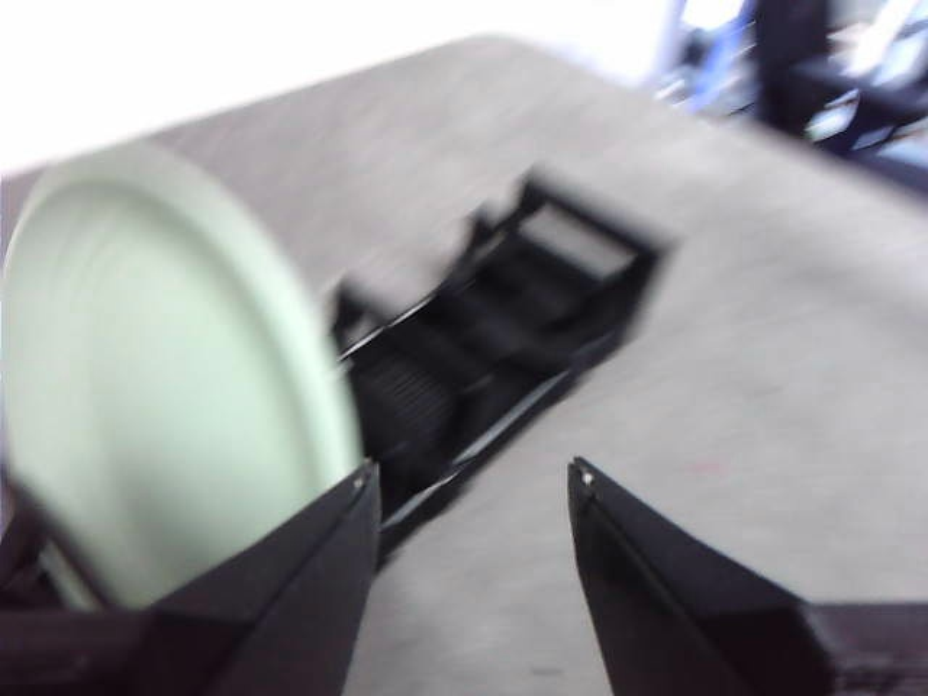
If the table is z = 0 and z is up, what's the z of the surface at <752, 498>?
~0 inches
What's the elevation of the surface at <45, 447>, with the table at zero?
~2 inches
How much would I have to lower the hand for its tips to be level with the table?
~8 inches
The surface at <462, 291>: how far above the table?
~1 inch
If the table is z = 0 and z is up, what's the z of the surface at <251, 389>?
~5 inches
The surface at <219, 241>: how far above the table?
~7 inches
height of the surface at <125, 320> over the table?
~4 inches
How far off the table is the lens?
~12 inches
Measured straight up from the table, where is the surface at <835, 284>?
~0 inches
